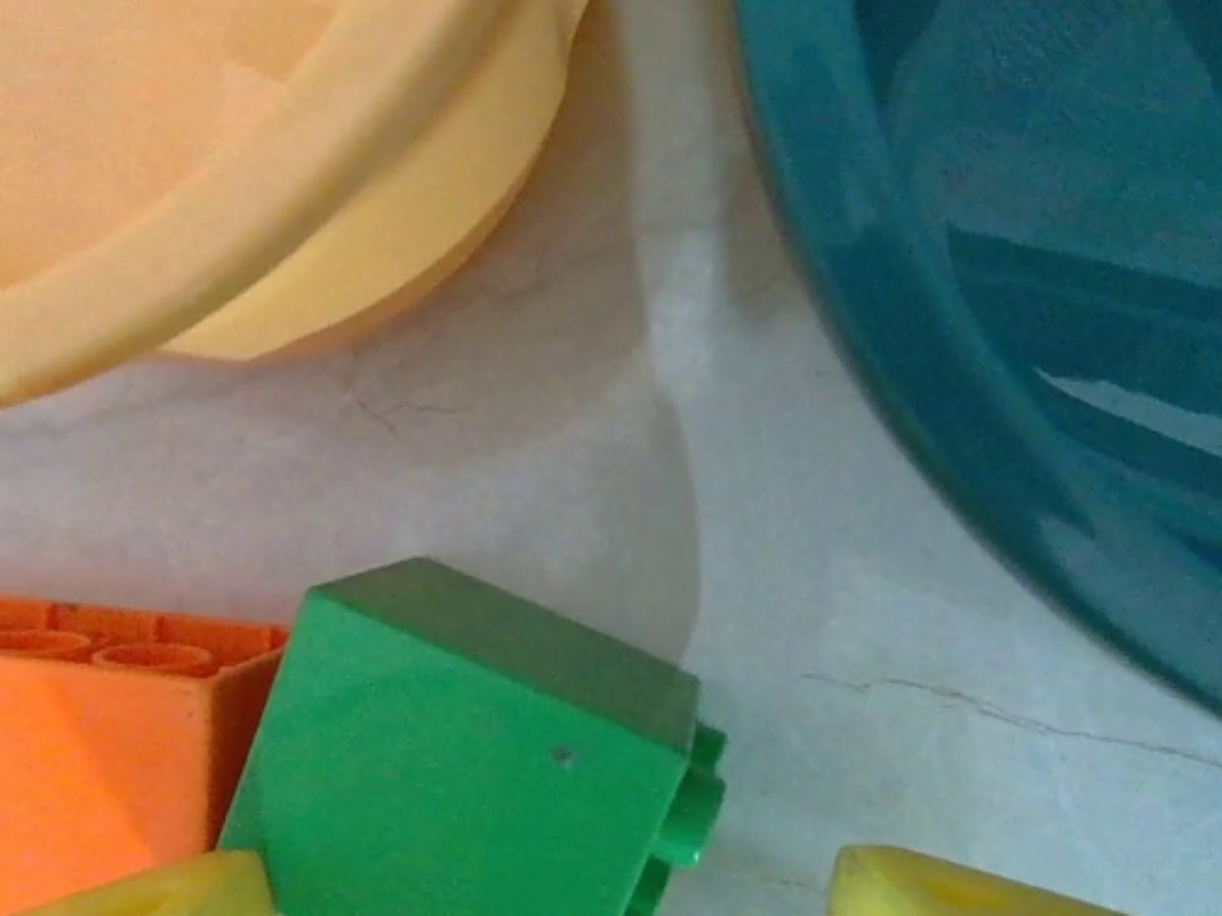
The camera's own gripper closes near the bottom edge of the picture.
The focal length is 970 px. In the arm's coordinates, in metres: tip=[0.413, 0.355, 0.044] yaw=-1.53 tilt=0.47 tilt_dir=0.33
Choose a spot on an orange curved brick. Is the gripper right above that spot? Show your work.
Orange curved brick: at (15, 780)
Going straight down, the gripper lands at: (545, 900)
Gap right in the picture ~ -0.054 m
Gap up in the picture ~ 0.012 m
Picture right, in the arm's axes = (cos(yaw), sin(yaw)) = (cos(-1.53), sin(-1.53)) = (0.041, -0.999)
Picture up, in the arm's axes = (-sin(yaw), cos(yaw)) = (0.999, 0.041)
Move = gap right * picture right + gap up * picture up = -0.054 * (0.041, -0.999) + 0.012 * (0.999, 0.041) = (0.010, 0.054) m
Target = tip + move = (0.413, 0.355) + (0.010, 0.054) = (0.423, 0.409) m
Length of the move = sqrt(0.010**2 + 0.054**2) = 0.055 m
Lined up (within 0.02 m)? 0.055 >= 0.02, so no
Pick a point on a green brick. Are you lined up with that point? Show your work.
Green brick: at (478, 789)
Going straight down, the gripper lands at: (545, 900)
Gap right in the picture ~ -0.004 m
Gap up in the picture ~ 0.013 m
Picture right, in the arm's axes = (cos(yaw), sin(yaw)) = (cos(-1.53), sin(-1.53)) = (0.041, -0.999)
Picture up, in the arm's axes = (-sin(yaw), cos(yaw)) = (0.999, 0.041)
Move = gap right * picture right + gap up * picture up = -0.004 * (0.041, -0.999) + 0.013 * (0.999, 0.041) = (0.013, 0.005) m
Target = tip + move = (0.413, 0.355) + (0.013, 0.005) = (0.426, 0.360) m
Length of the move = sqrt(0.013**2 + 0.005**2) = 0.014 m
Lined up (within 0.02 m)? 0.014 < 0.02, so yes
